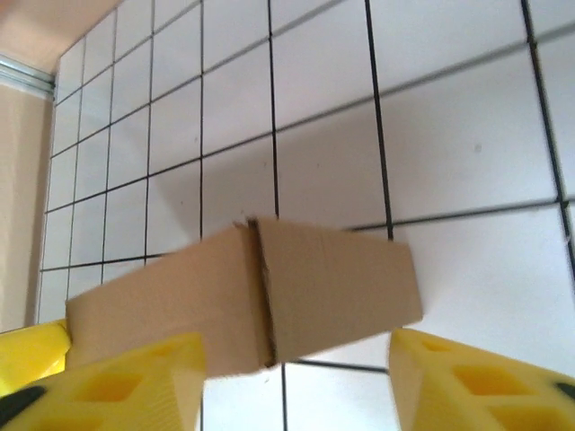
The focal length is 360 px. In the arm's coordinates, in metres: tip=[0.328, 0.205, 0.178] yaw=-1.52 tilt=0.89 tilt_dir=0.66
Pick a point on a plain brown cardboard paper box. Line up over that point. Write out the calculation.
Plain brown cardboard paper box: pixel (274, 291)
Where the gripper would land: (447, 317)
Gap right in the picture ≈ -0.018 m
Gap up in the picture ≈ 0.016 m
Picture right, in the arm's axes = (cos(yaw), sin(yaw)) = (cos(-1.52), sin(-1.52)) = (0.051, -0.999)
Picture up, in the arm's axes = (-sin(yaw), cos(yaw)) = (0.999, 0.051)
Move = gap right × picture right + gap up × picture up = -0.018 × (0.051, -0.999) + 0.016 × (0.999, 0.051) = (0.015, 0.019) m
Goal = tip + move = (0.328, 0.205) + (0.015, 0.019) = (0.343, 0.224) m
Distance to move = √(0.015² + 0.019²) = 0.024 m
Already lined up (within 0.02 m)? 0.024 ≥ 0.02, so no
